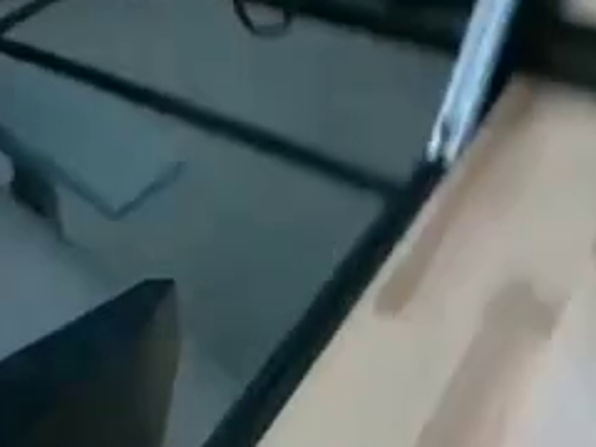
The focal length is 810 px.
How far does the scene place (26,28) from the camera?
224.1 centimetres

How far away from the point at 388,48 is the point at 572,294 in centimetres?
25.9

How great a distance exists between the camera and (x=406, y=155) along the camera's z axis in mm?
507

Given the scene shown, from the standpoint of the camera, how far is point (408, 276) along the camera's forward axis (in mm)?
434

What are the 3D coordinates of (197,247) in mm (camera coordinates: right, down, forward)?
(-189, 43, 1581)

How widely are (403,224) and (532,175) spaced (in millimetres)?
92

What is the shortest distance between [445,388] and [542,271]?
0.307 ft

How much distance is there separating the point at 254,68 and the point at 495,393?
173.1 cm

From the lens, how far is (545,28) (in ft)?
1.739

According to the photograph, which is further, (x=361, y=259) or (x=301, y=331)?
(x=361, y=259)

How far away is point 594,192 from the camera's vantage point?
0.472m

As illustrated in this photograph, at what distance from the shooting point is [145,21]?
7.336ft

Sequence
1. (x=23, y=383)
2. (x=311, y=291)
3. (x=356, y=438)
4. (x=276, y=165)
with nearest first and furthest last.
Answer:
1. (x=23, y=383)
2. (x=356, y=438)
3. (x=311, y=291)
4. (x=276, y=165)

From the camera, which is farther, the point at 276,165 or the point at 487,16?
the point at 276,165

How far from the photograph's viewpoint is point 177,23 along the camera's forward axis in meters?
2.213

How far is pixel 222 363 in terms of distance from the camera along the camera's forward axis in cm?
39.9

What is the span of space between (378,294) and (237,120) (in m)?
1.490

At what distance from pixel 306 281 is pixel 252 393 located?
2.90 inches

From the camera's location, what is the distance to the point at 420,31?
0.587 m

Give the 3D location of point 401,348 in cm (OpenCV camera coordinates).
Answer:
(5.2, 6.2, 40.1)

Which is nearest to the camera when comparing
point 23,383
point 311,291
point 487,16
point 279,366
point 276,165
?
point 23,383

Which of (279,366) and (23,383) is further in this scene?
(279,366)

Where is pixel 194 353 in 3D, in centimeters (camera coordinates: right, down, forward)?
(-4.9, 6.3, 40.6)
